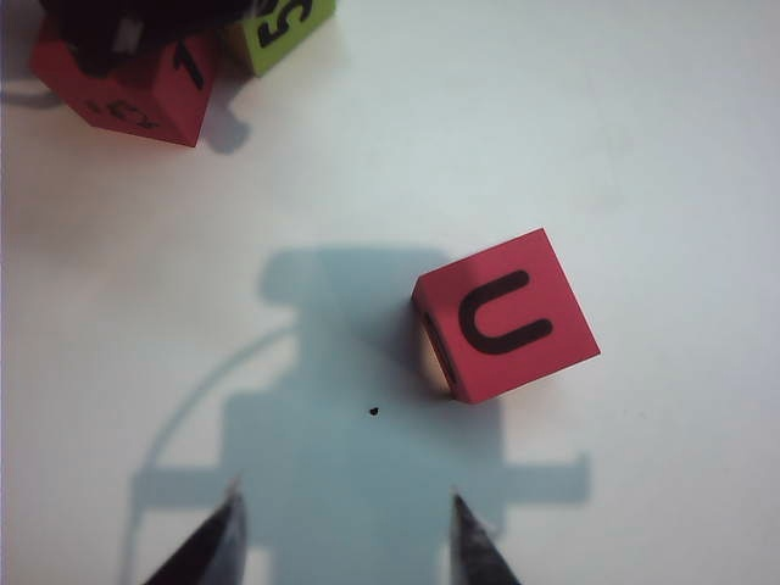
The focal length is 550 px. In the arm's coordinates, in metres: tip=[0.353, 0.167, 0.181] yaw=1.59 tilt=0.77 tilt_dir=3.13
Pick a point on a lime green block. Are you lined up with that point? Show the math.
Lime green block: at (261, 39)
Going straight down, the gripper lands at: (368, 450)
Error right in the picture ≈ -0.051 m
Error up in the picture ≈ 0.172 m
Picture right, in the arm's axes = (cos(yaw), sin(yaw)) = (cos(1.59), sin(1.59)) = (-0.019, 1.000)
Picture up, in the arm's axes = (-sin(yaw), cos(yaw)) = (-1.000, -0.019)
Move = error right × picture right + error up × picture up = -0.051 × (-0.019, 1.000) + 0.172 × (-1.000, -0.019) = (-0.171, -0.054) m
Target = tip + move = (0.353, 0.167) + (-0.171, -0.054) = (0.182, 0.113) m
Length of the move = √((-0.171)² + (-0.054)²) = 0.179 m
Lined up (within 0.02 m)? 0.179 ≥ 0.02, so no
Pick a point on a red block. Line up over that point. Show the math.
Red block: at (505, 323)
Going straight down, the gripper lands at: (368, 450)
Error right in the picture ≈ 0.049 m
Error up in the picture ≈ 0.048 m
Picture right, in the arm's axes = (cos(yaw), sin(yaw)) = (cos(1.59), sin(1.59)) = (-0.019, 1.000)
Picture up, in the arm's axes = (-sin(yaw), cos(yaw)) = (-1.000, -0.019)
Move = error right × picture right + error up × picture up = 0.049 × (-0.019, 1.000) + 0.048 × (-1.000, -0.019) = (-0.049, 0.048) m
Target = tip + move = (0.353, 0.167) + (-0.049, 0.048) = (0.304, 0.215) m
Length of the move = √((-0.049)² + 0.048²) = 0.069 m
Lined up to begin with (within 0.02 m)? 0.069 ≥ 0.02, so no
